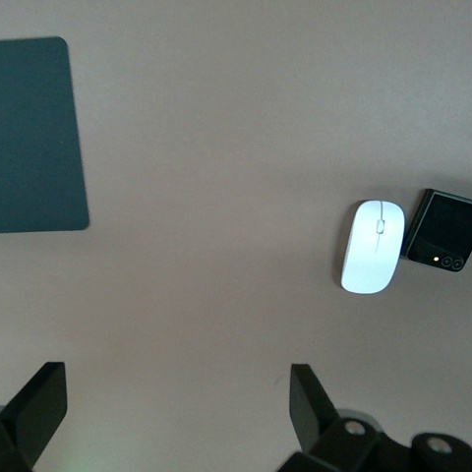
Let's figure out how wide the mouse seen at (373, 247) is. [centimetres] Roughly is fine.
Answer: 6 centimeters
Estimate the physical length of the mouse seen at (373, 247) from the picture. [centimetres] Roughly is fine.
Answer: 11 centimeters
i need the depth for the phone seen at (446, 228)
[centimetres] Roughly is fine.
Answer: 43 centimeters
